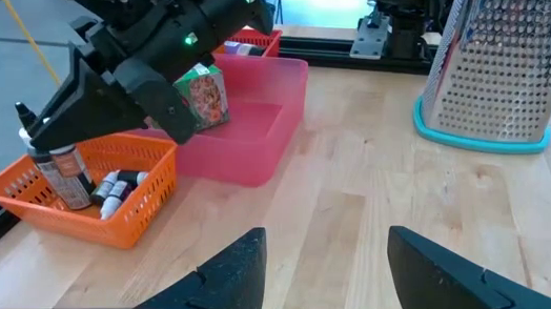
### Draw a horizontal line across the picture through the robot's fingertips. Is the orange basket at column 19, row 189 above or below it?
In the picture, the orange basket at column 19, row 189 is above the robot's fingertips.

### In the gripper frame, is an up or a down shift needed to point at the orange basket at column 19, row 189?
Move the gripper down.

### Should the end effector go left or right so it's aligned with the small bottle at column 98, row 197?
My answer: left.

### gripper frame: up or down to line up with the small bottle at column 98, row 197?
Go down.

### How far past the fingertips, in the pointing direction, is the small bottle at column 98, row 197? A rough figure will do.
Looks like 22 cm.

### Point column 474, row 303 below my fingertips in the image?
Yes.

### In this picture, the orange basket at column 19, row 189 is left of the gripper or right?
left

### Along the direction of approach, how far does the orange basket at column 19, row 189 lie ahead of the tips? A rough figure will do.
About 22 cm, forward only.

